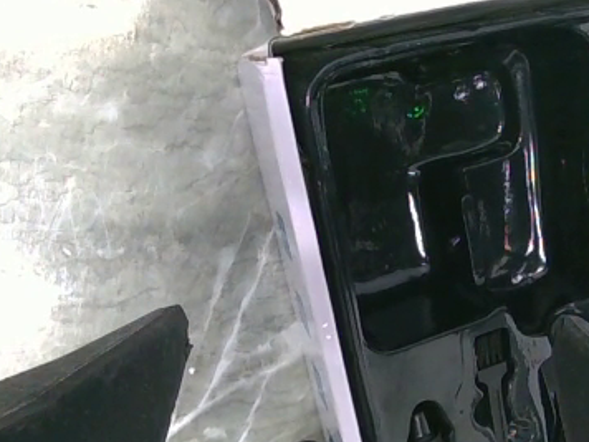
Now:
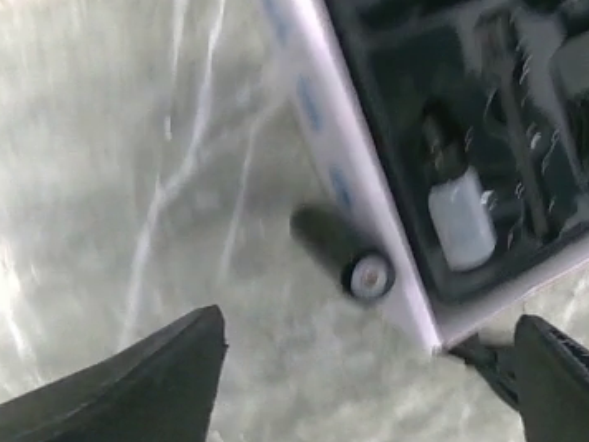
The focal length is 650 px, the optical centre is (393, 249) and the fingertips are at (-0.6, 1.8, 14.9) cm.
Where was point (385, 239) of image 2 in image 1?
out of view
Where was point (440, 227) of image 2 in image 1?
out of view
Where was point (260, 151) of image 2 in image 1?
[270, 395]
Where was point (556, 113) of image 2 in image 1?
[538, 411]
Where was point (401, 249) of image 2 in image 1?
out of view
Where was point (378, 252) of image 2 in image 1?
out of view
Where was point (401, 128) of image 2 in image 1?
[393, 424]
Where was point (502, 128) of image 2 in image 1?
[486, 423]
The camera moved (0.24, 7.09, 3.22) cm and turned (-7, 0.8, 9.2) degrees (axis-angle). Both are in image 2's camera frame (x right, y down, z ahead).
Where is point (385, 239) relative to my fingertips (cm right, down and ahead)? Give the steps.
Same point in image 1: out of view, so can't triangulate
Depth ≈ 20.4 cm
Right of the camera = (x - centre x) * depth / focal length = (385 - 393) * 20.4 / 650 = -0.3 cm
Down from the camera = (y - centre y) * depth / focal length = (239 - 249) * 20.4 / 650 = -0.3 cm
From the fingertips = (right, down, depth) - fingertips = (-0.3, -0.3, 20.4) - (-0.6, 1.8, 14.9) = (0.3, -2.1, 5.5) cm
Would the fingertips close on that exact spot? no
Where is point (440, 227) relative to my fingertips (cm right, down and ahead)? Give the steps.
Same point in image 1: out of view, so can't triangulate
Depth ≈ 21.9 cm
Right of the camera = (x - centre x) * depth / focal length = (440 - 393) * 21.9 / 650 = 1.6 cm
Down from the camera = (y - centre y) * depth / focal length = (227 - 249) * 21.9 / 650 = -0.7 cm
From the fingertips = (right, down, depth) - fingertips = (1.6, -0.7, 21.9) - (-0.6, 1.8, 14.9) = (2.2, -2.5, 7.0) cm
Would the fingertips close on that exact spot? no
